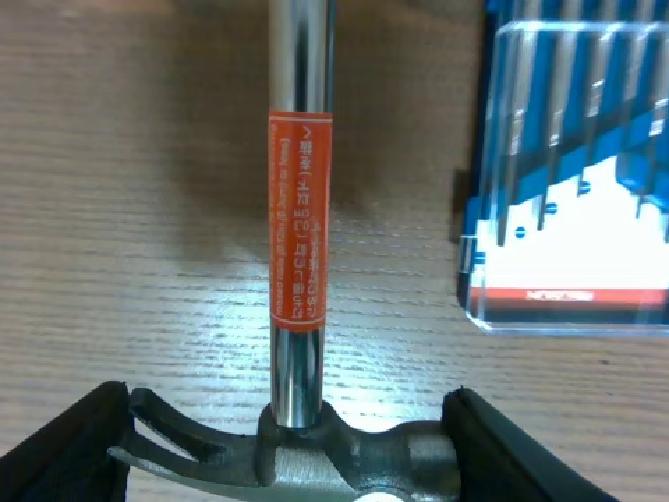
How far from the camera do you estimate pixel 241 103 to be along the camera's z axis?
5.25 inches

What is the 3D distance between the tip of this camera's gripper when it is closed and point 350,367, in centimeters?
6.4

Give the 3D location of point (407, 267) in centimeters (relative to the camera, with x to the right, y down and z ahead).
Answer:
(2.3, 0.5, 14.9)

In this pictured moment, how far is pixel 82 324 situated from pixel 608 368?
181mm

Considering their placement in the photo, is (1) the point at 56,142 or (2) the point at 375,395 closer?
(1) the point at 56,142

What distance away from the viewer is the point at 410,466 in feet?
0.292

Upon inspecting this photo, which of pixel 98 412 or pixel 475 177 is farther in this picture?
pixel 475 177

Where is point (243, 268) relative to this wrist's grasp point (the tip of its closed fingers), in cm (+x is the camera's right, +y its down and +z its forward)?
(-2.0, -2.8, 5.1)

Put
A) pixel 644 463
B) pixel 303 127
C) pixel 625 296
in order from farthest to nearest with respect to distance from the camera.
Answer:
pixel 644 463
pixel 625 296
pixel 303 127

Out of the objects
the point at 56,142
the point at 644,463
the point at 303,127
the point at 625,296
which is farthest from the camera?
the point at 644,463

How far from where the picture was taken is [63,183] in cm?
13.4

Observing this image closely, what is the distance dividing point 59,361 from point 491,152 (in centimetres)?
15.6

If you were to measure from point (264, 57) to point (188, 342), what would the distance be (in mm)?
94

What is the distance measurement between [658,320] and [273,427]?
0.140m

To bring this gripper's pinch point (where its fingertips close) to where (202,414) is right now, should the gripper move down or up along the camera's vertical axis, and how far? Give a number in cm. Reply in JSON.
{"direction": "down", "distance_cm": 2.4}

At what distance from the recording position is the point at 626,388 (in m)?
0.166

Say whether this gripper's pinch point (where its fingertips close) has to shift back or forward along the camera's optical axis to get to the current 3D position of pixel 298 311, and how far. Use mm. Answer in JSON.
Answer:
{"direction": "back", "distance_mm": 20}

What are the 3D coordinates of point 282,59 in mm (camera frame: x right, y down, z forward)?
(-8, -29, 67)

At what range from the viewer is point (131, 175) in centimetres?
13.6

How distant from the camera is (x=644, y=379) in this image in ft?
0.544

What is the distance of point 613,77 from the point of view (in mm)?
131

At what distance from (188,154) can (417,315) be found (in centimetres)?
9.0

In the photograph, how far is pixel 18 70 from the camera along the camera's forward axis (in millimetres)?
126

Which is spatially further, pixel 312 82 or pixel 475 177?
pixel 475 177

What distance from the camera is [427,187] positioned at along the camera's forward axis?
0.144 metres

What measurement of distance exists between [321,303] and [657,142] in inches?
4.70

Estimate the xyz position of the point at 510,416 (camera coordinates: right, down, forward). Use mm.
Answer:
(62, 59, 166)
